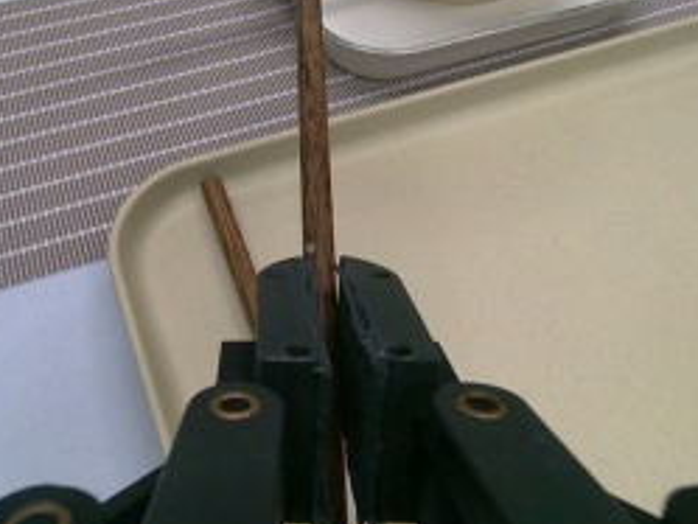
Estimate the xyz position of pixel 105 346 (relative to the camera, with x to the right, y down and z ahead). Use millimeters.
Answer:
(-72, 25, 170)

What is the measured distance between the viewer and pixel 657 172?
229 mm

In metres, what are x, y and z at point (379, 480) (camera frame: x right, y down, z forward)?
(0.004, 0.027, 0.075)

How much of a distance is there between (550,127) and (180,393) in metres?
0.16

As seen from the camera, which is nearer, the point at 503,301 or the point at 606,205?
the point at 503,301

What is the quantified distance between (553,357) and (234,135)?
0.13 meters

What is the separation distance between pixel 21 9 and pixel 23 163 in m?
0.09

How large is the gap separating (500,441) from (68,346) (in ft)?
0.47

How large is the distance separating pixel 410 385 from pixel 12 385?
0.14 metres

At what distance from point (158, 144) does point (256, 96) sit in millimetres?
43

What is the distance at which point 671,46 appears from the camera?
0.26m

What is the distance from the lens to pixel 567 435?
17.1cm

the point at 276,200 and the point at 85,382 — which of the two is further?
the point at 276,200

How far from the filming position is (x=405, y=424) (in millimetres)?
74

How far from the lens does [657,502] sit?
0.537ft

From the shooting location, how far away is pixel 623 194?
0.22 m

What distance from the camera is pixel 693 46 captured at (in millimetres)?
267

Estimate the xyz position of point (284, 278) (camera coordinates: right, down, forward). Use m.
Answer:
(-0.010, 0.003, 0.093)

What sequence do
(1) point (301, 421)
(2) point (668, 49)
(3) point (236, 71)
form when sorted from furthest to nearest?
(2) point (668, 49), (3) point (236, 71), (1) point (301, 421)

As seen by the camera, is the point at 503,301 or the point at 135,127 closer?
the point at 503,301

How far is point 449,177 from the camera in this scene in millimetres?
217

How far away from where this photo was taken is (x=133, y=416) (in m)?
0.16

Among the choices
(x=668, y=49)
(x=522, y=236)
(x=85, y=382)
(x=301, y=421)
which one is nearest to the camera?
(x=301, y=421)
